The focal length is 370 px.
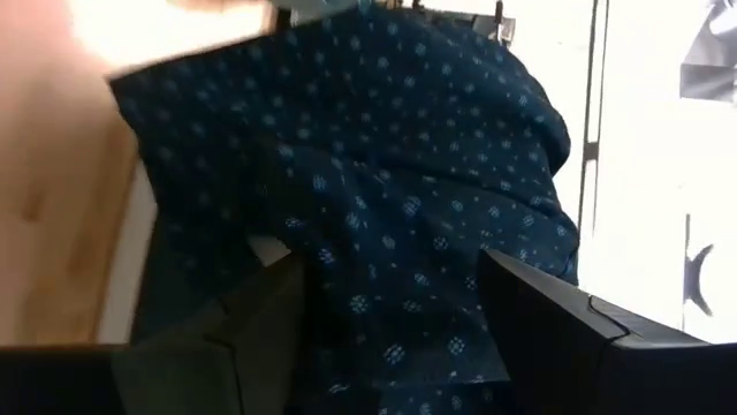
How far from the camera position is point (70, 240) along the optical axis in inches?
8.85

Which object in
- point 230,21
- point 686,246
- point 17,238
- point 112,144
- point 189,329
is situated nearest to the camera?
point 189,329

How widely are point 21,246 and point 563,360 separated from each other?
9.86 inches

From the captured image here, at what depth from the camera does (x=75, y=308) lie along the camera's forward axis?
0.776 ft

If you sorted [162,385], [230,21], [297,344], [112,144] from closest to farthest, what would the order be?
[162,385] < [297,344] < [112,144] < [230,21]

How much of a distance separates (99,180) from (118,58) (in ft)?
0.26

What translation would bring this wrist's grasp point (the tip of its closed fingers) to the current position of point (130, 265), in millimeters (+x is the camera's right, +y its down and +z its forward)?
(-178, 22, 155)

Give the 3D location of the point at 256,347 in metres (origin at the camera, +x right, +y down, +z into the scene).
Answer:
(-0.020, 0.025, 0.068)

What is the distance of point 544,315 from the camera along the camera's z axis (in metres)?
0.07

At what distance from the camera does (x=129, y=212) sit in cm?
26.8

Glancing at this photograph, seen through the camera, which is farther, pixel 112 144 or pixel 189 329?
pixel 112 144

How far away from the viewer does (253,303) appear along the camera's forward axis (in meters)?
0.07

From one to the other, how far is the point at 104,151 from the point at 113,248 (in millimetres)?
69

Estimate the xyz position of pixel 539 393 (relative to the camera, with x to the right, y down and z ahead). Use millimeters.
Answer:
(35, 38, 76)

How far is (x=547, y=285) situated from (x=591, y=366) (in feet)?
0.07

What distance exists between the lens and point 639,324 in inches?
2.44

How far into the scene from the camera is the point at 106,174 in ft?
0.80

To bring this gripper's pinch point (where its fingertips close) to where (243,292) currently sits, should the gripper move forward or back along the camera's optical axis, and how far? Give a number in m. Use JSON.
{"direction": "back", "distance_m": 0.030}

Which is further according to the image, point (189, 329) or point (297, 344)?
point (297, 344)

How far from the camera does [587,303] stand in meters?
0.07

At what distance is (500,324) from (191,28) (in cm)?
33.5

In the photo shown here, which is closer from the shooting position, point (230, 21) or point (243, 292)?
point (243, 292)

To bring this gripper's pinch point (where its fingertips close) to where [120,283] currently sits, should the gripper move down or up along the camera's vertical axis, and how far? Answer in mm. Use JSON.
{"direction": "down", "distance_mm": 34}

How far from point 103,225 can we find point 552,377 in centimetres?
27.6

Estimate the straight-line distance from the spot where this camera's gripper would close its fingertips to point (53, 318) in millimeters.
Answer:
232

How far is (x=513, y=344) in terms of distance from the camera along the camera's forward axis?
0.281ft

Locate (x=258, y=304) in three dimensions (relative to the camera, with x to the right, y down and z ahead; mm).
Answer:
(-21, 19, 73)
